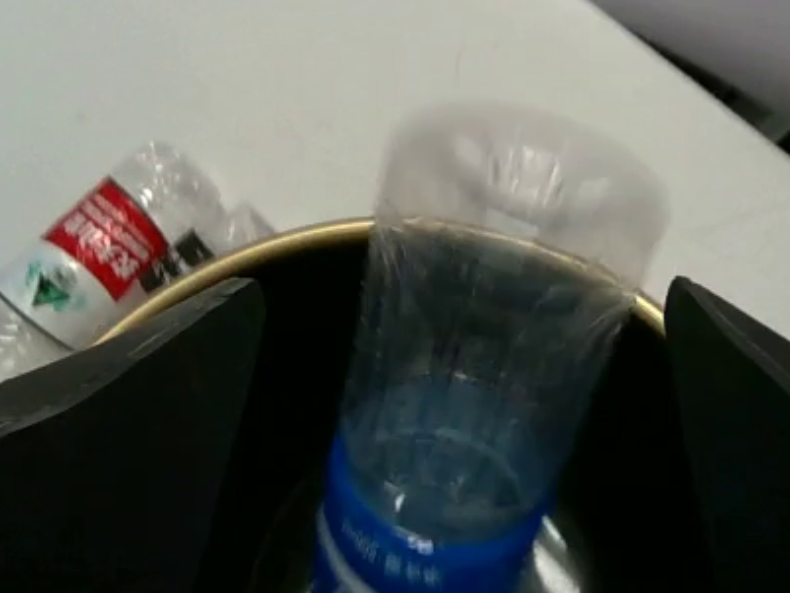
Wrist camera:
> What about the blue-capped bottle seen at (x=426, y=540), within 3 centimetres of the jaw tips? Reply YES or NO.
NO
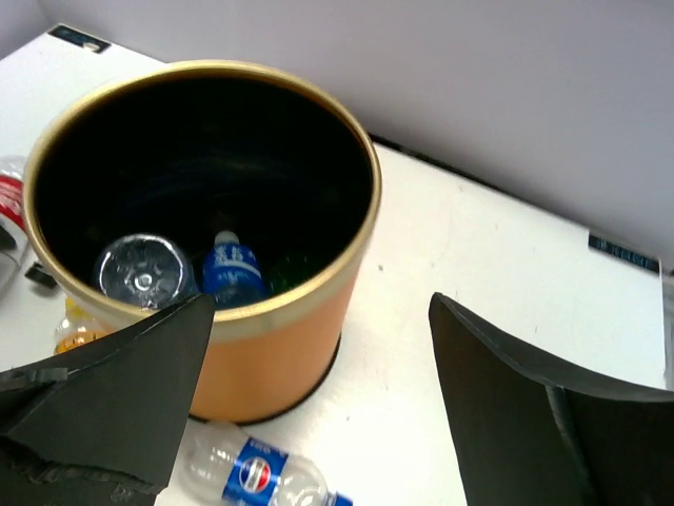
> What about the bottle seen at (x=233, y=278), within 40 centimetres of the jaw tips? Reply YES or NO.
YES
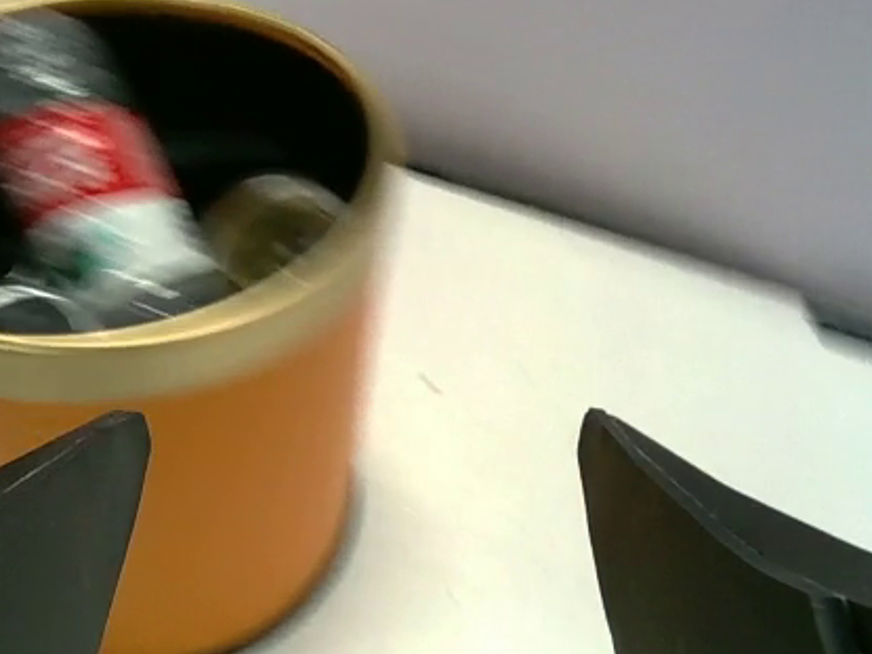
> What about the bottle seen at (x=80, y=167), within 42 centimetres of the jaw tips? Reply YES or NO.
YES
